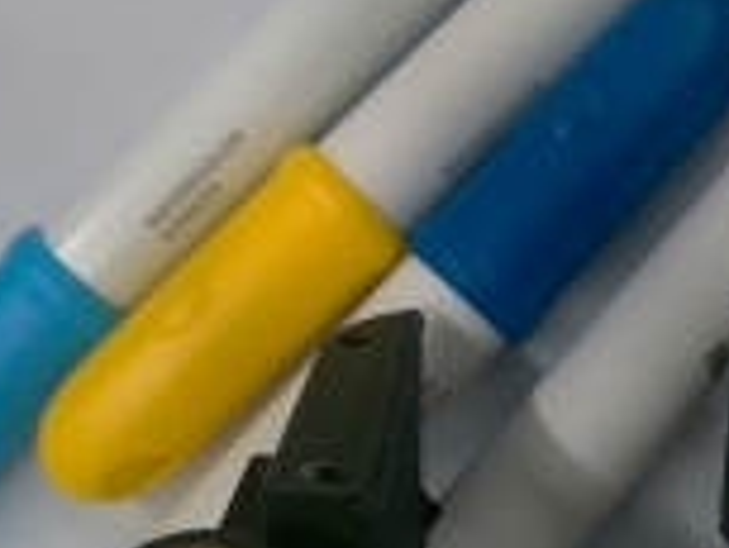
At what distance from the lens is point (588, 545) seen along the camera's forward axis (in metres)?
0.112

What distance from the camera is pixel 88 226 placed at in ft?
0.399

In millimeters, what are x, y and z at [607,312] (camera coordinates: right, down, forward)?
(25, 4, 105)

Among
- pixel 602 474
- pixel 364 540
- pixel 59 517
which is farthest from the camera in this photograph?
pixel 59 517

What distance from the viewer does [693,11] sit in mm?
109

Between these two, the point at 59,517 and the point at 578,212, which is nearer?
the point at 578,212

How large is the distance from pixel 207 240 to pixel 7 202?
0.038 meters

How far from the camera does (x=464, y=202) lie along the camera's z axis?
111 mm

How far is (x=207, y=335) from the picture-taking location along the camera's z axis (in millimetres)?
115

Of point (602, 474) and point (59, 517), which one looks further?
point (59, 517)

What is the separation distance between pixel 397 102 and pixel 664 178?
0.031 m

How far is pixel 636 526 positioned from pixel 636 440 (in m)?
0.014

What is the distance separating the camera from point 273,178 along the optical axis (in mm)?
118

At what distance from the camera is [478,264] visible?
10.9 centimetres

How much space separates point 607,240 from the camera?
0.365 feet

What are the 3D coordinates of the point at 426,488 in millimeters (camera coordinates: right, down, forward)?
(7, 25, 118)
